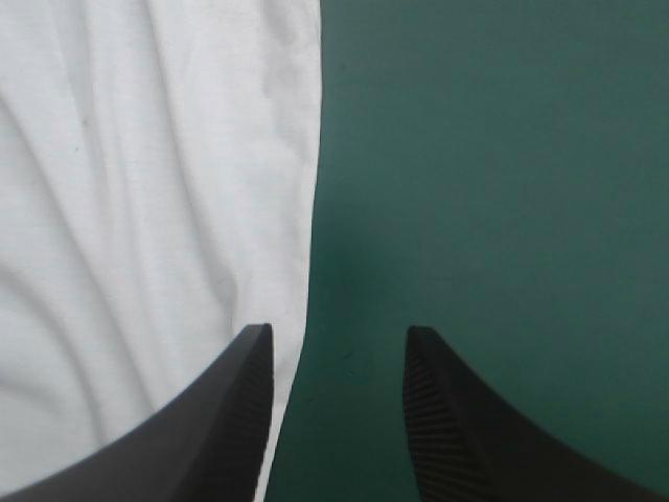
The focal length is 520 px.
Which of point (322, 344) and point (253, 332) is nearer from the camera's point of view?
point (253, 332)

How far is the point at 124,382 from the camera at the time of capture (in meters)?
0.266

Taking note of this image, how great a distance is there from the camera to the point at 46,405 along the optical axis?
27.1 cm

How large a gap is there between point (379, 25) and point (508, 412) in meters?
0.244

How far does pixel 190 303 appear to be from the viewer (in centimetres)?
27.3

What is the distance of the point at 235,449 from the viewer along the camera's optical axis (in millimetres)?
85

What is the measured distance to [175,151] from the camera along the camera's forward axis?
0.276m

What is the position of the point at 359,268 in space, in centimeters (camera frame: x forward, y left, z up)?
(28.4, -1.4, -2.3)

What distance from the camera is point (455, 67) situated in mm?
286

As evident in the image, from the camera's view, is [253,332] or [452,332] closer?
[253,332]

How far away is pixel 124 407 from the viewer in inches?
10.61

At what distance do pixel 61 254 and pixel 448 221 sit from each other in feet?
0.668

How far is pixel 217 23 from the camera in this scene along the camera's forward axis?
278mm

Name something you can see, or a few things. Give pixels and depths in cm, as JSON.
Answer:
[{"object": "T-shirt", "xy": [137, 209], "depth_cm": 27.2}]

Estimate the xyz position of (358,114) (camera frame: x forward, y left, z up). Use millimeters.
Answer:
(283, -14, 62)

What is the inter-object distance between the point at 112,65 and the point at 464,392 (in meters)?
0.258

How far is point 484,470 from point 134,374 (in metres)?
0.238
